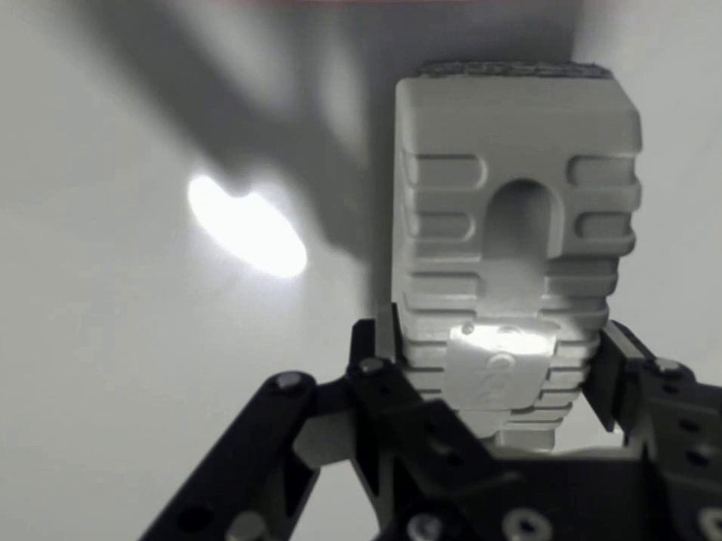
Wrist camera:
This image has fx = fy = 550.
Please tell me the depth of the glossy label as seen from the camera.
6.1 inches

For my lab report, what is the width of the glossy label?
1.1 inches

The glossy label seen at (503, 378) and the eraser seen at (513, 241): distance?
1.7 inches

